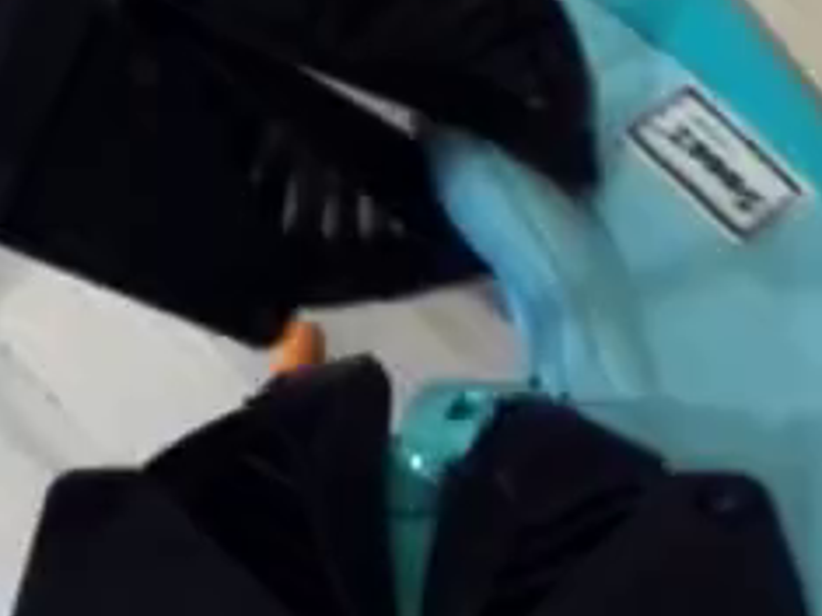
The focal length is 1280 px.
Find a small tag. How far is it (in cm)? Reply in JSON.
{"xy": [697, 145], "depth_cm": 24.2}
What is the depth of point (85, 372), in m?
0.364
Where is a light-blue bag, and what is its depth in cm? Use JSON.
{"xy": [750, 320], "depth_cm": 22.4}
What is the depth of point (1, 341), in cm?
37.4
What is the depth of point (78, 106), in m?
0.188
